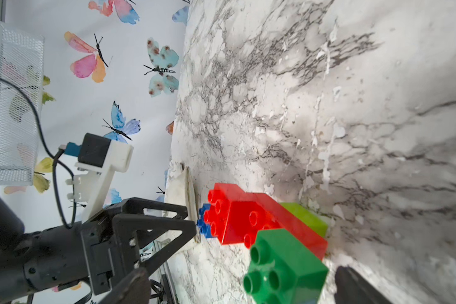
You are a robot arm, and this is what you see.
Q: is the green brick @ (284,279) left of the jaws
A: no
